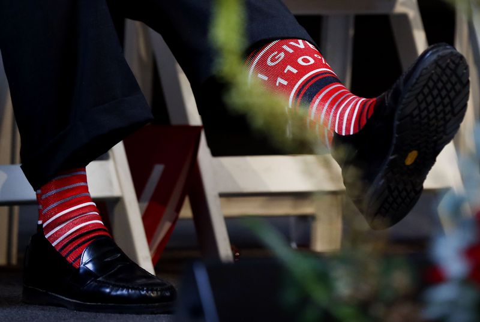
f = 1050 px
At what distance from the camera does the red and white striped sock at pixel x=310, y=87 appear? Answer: 162.0 cm
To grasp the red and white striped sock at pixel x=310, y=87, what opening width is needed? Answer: 8.8 cm
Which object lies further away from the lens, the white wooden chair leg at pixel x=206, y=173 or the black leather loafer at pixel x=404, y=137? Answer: the white wooden chair leg
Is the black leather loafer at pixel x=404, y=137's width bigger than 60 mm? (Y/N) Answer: Y
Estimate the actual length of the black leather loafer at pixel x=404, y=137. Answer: 26.1 cm
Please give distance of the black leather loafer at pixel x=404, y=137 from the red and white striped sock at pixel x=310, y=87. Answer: 21.0 cm
